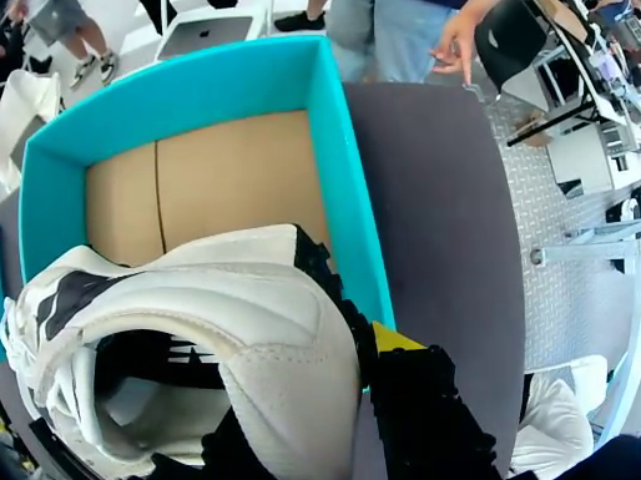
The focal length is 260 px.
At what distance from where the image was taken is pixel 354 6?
0.532 meters

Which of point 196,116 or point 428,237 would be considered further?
point 428,237

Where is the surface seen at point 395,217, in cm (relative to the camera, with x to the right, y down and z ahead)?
(9.9, -2.9, 33.4)

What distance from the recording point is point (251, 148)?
304 millimetres

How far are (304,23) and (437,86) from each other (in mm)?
1213

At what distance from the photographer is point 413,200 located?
33.8 cm

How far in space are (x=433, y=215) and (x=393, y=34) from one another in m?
0.532

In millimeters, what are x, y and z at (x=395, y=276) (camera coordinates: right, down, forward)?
(97, 48, 330)

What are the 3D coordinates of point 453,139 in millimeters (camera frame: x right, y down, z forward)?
(204, -157, 350)

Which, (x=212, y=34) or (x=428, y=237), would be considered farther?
(x=212, y=34)

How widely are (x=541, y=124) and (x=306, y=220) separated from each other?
5.135 feet

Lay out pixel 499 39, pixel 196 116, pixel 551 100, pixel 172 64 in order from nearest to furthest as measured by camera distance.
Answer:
1. pixel 172 64
2. pixel 196 116
3. pixel 499 39
4. pixel 551 100

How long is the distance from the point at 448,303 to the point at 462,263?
62mm

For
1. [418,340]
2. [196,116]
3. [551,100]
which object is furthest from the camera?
[551,100]

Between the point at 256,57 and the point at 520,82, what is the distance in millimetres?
1246

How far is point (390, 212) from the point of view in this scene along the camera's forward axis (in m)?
0.334

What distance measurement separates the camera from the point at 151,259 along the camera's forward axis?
0.285 meters

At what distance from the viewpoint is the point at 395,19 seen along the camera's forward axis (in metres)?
0.456

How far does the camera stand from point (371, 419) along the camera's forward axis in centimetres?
31.2

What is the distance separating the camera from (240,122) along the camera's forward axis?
0.991 feet

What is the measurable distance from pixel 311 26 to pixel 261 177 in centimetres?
136.0

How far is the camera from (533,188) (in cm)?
127.1

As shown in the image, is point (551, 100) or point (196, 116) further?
point (551, 100)
